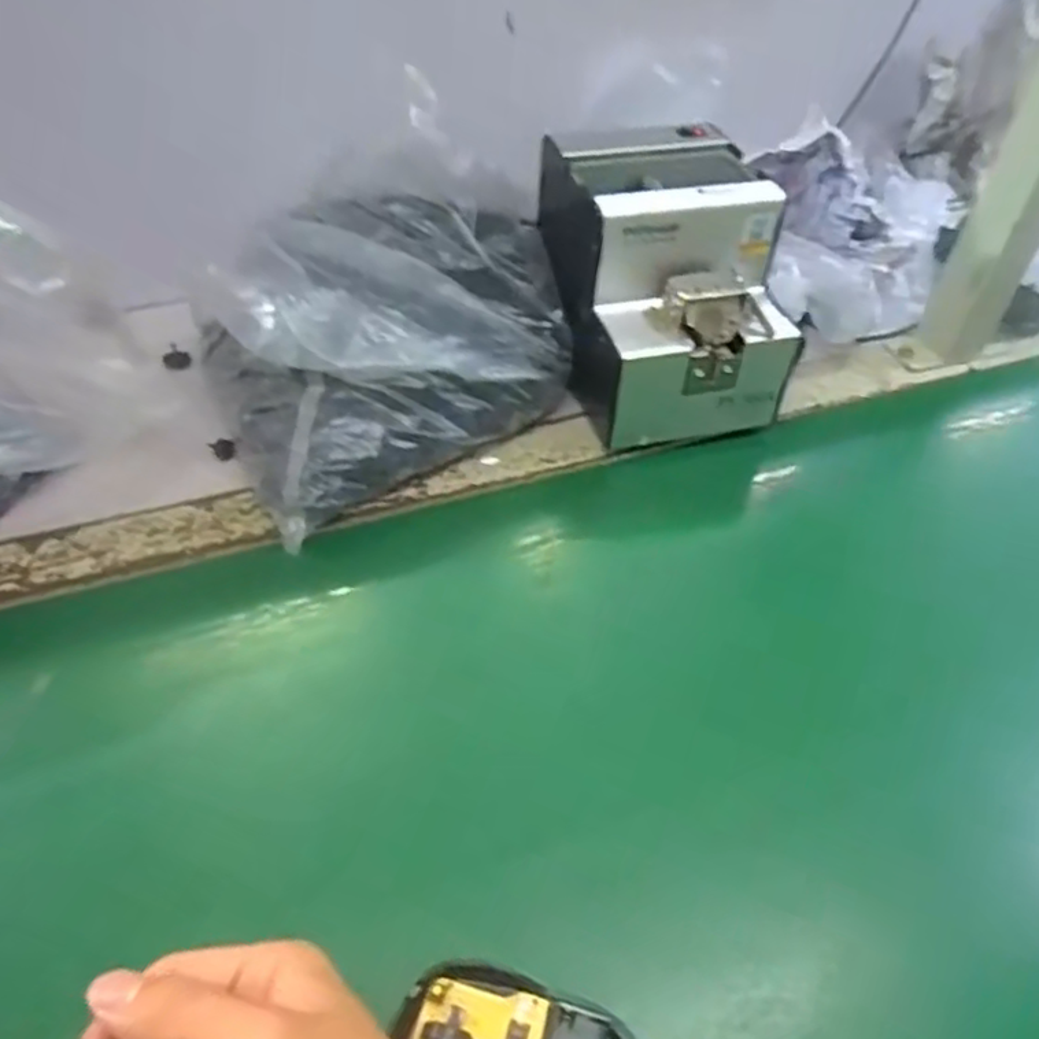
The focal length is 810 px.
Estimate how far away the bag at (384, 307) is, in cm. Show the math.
Endpoints: (203, 375), (529, 199)
Actual size ≈ 24.8 cm
Size in the image = √((529 − 203)² + (375 − 199)²) = 370 px
Depth = focal length × actual size ÷ size in the image = 810 × 24.8 ÷ 370 = 54.3 cm
